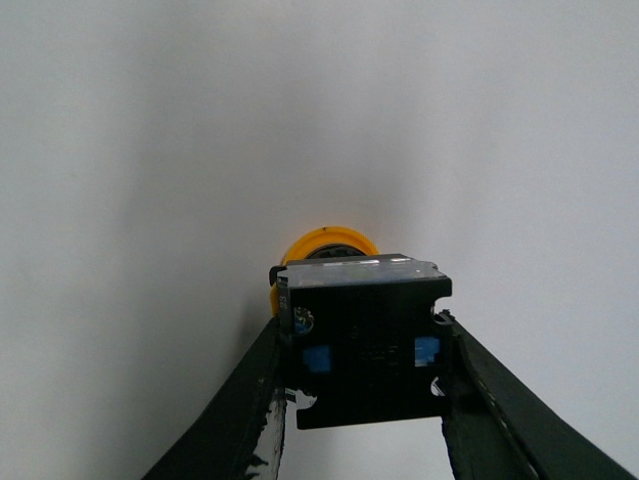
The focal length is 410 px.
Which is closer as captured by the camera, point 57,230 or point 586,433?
point 57,230

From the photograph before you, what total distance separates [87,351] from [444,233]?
0.15 metres

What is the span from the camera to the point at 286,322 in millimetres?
83

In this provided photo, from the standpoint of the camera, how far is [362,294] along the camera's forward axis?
0.270 ft

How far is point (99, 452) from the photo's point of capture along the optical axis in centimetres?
14.6

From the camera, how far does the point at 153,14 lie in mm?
143

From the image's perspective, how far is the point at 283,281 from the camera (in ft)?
0.28

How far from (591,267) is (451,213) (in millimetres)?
84

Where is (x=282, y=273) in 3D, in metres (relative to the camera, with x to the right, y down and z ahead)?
(-0.008, 0.008, 0.091)

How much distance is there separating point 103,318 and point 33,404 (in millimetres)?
37

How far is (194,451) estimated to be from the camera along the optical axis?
5.9cm

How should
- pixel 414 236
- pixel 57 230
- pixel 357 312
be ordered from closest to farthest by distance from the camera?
1. pixel 357 312
2. pixel 57 230
3. pixel 414 236

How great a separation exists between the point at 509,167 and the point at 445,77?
0.163 ft

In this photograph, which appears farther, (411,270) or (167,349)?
(167,349)

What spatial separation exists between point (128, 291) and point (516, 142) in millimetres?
174

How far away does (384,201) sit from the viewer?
16.9 centimetres

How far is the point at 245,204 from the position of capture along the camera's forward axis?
15.5cm

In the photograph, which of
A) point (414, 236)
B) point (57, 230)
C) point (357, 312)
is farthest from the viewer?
point (414, 236)

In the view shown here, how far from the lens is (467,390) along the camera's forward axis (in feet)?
0.25

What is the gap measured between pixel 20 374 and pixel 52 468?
36mm

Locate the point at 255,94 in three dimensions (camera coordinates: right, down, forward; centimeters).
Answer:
(-2.4, -5.4, 15.3)

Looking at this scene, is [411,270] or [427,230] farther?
[427,230]

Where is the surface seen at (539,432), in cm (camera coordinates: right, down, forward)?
(3.5, 3.0, 6.3)
